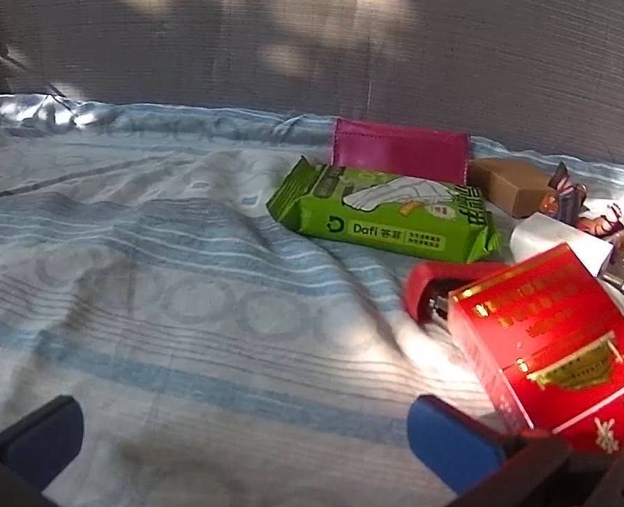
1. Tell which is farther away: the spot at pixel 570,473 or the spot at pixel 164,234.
the spot at pixel 164,234
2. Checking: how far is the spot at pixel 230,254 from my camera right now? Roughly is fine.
around 10in
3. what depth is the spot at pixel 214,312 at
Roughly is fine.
around 9in
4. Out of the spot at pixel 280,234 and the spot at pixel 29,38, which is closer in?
the spot at pixel 280,234
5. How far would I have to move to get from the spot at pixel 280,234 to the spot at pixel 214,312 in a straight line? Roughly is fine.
around 3in
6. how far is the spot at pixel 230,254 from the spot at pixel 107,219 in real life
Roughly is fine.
around 3in
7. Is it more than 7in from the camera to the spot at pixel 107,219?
yes
